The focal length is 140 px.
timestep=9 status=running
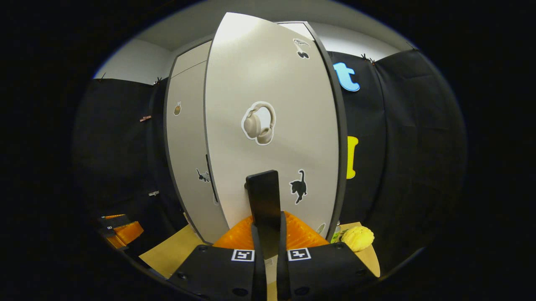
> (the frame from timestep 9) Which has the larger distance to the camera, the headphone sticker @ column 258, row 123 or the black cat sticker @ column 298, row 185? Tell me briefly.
Looks like the black cat sticker.
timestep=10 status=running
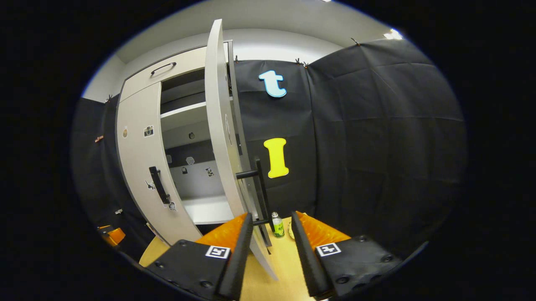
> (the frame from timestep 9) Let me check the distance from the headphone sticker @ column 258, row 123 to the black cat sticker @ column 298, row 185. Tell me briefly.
About 82 millimeters.
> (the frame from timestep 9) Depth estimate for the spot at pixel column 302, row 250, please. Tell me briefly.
Around 60 millimeters.
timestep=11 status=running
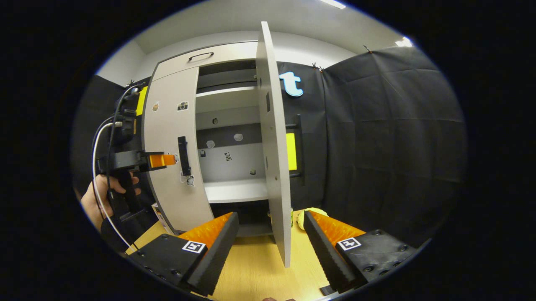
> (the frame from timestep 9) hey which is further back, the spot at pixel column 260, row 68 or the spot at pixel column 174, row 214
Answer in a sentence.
The spot at pixel column 174, row 214 is further.
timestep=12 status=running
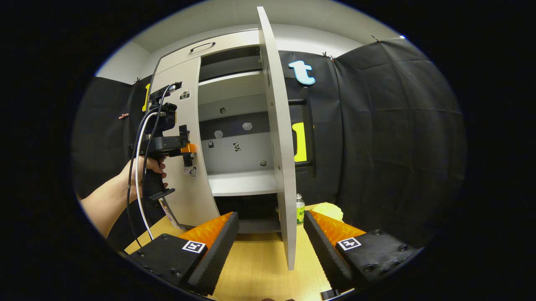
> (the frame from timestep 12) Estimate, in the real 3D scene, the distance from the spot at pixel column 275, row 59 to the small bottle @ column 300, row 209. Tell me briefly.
Straight line: 687 millimeters.
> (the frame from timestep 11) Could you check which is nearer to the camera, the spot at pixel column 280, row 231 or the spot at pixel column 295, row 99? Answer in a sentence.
The spot at pixel column 280, row 231 is closer.
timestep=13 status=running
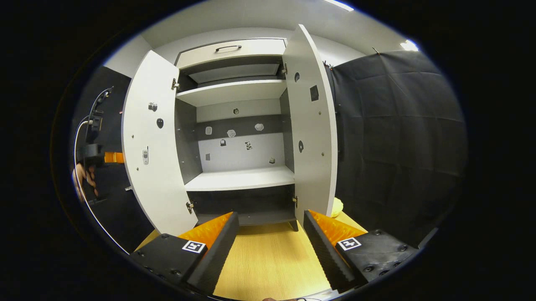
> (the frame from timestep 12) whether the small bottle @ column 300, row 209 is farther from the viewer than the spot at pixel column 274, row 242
yes
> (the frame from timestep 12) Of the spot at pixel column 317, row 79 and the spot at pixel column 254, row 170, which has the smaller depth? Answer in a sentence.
It looks like the spot at pixel column 254, row 170 is nearer.
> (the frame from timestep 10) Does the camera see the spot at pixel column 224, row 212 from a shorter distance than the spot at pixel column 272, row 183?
yes
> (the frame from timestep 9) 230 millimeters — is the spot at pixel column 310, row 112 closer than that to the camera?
yes
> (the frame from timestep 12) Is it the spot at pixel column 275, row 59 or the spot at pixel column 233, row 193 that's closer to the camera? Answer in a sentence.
The spot at pixel column 275, row 59 sits closer.
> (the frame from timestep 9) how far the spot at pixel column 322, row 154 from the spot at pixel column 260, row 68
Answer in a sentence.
I'd say 119 millimeters.
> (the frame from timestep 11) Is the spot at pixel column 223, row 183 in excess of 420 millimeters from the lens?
yes
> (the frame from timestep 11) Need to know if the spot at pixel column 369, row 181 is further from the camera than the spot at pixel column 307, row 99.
no
